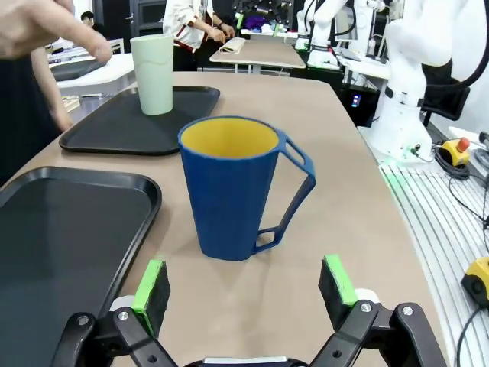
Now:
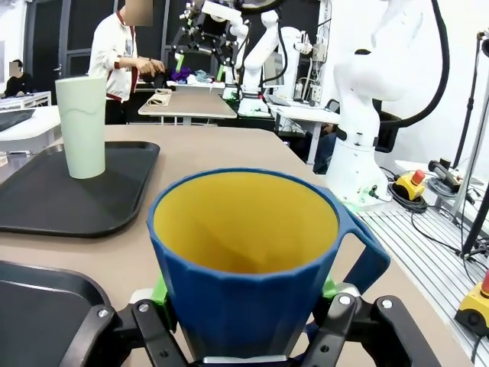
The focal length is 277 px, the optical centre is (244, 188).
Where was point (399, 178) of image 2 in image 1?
[445, 142]
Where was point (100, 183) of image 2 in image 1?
[167, 119]
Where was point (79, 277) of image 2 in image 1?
[141, 178]
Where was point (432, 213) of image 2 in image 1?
[474, 183]
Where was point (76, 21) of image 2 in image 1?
out of view
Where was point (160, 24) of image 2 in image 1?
out of view
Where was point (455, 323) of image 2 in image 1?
[461, 287]
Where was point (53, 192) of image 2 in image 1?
[127, 124]
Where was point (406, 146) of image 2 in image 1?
[476, 116]
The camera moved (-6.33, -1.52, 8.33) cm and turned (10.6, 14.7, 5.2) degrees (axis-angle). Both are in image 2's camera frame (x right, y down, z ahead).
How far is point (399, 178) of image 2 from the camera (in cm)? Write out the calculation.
Match in image 1: (445, 142)
Lens distortion: too large to triangulate
Estimated depth ≈ 79.4 cm
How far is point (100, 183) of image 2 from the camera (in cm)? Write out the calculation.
Match in image 1: (167, 119)
Lens distortion: too large to triangulate
Estimated depth ≈ 38.5 cm
